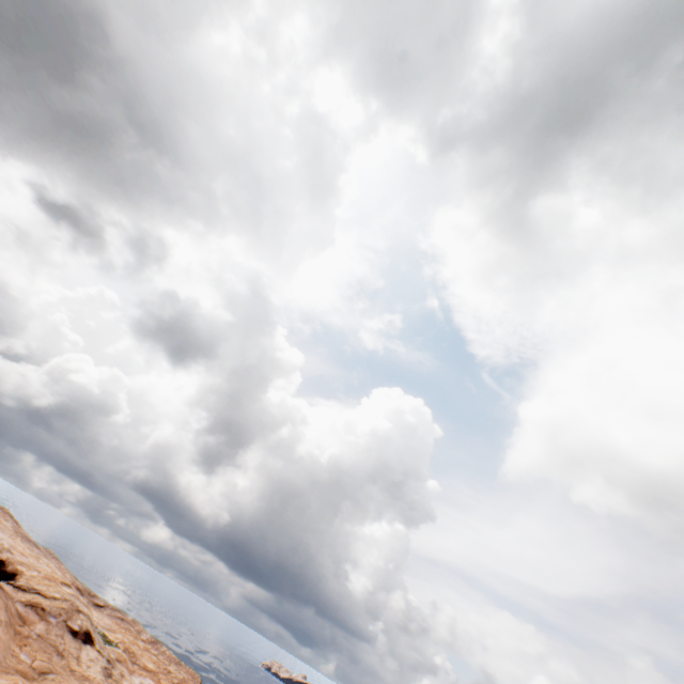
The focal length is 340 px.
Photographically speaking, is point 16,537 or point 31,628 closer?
point 31,628

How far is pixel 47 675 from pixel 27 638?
322 centimetres

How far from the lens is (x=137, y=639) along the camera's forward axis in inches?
1775

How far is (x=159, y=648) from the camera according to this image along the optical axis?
1849 inches

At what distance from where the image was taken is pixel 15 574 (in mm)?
29469

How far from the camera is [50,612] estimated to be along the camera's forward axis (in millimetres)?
26812

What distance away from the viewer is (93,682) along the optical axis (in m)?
24.9

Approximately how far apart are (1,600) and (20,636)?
9.77ft

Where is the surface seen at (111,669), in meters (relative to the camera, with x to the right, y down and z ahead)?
(-19.12, 27.19, 28.39)

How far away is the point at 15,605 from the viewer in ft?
80.8

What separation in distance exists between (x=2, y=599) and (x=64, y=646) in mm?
6257

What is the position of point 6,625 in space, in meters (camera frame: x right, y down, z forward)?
(-22.46, 19.02, 22.92)

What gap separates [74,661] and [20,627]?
189 inches

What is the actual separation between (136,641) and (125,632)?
190 centimetres

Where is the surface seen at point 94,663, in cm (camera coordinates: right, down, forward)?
(-1953, 2535, 2700)

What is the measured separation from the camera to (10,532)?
136 ft

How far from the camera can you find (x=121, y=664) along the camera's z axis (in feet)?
123

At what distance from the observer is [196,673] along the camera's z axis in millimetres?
46719

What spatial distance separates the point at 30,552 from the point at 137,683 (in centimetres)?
1981
